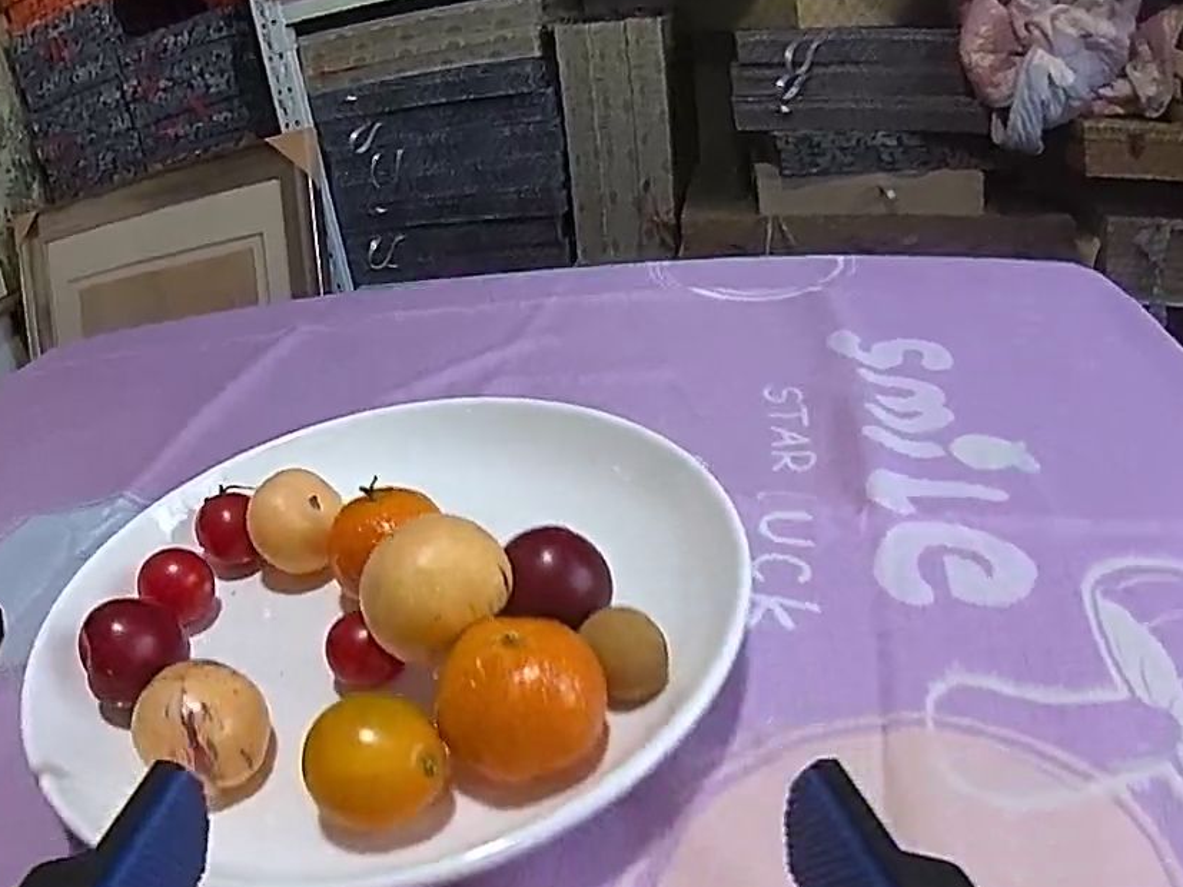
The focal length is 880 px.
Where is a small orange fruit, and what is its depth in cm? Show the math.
Position in the image: (519, 685)
Endpoints: (437, 698), (605, 704)
Span in pixels = sqrt((605 - 437)**2 + (704 - 698)**2) = 168 px
Physical span ~ 4.6 cm
Depth = focal length * physical span / span in pixels = 880 * 4.6 / 168 = 24.1 cm
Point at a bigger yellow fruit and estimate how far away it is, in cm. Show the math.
Position in the image: (439, 575)
Endpoints: (369, 628), (491, 538)
Span in pixels = sqrt((491 - 369)**2 + (628 - 538)**2) = 152 px
Physical span ~ 4.6 cm
Depth = focal length * physical span / span in pixels = 880 * 4.6 / 152 = 26.6 cm
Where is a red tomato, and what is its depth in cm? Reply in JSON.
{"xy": [361, 665], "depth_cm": 28.4}
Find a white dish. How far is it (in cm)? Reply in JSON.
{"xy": [511, 465], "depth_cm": 38.2}
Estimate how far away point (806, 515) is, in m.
0.34
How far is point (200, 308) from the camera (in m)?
1.41
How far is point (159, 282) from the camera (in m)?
1.41
